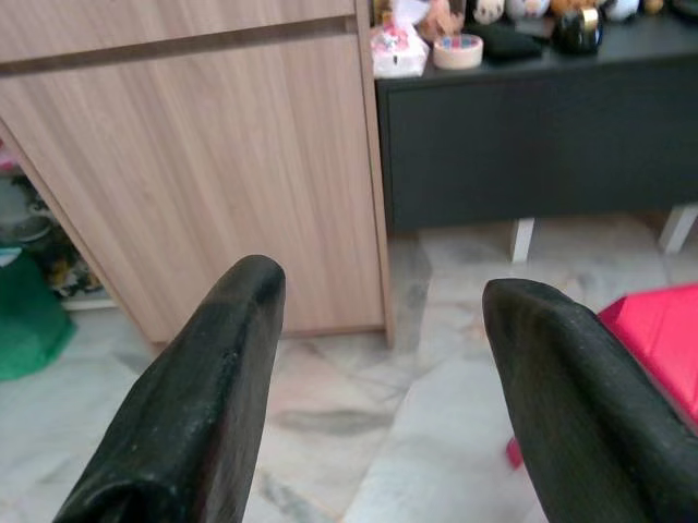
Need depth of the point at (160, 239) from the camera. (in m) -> Maybe 0.814m.
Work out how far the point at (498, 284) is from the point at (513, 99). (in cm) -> roughly 84.1cm
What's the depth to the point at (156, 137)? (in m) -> About 0.678m.
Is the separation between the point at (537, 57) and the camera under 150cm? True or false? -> True
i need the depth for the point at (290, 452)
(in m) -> The point at (290, 452) sits about 0.885m away.
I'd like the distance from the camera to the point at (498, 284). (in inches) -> Somewhere near 3.8in.
